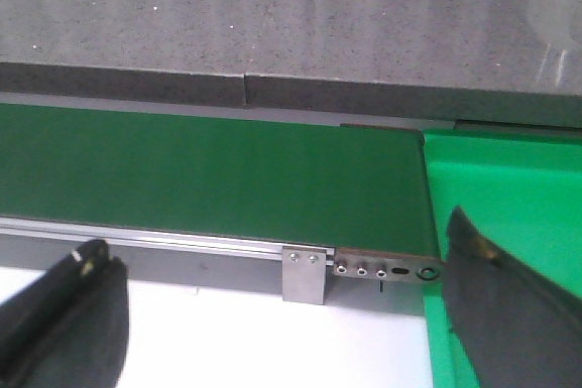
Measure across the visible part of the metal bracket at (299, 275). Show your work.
Physical size ≈ 3.5 cm
Edges: (281, 275), (326, 275)
Size in the image = 326 - 281 = 45 px
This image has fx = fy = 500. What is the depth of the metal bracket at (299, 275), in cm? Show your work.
Depth = focal length · physical size / size in the image = 500 · 3.5 / 45 = 38.9 cm
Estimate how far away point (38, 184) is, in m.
0.43
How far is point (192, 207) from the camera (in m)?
0.41
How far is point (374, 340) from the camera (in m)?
0.39
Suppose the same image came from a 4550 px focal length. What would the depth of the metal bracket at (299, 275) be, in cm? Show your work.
Depth = focal length · physical size / size in the image = 4550 · 3.5 / 45 = 353.9 cm
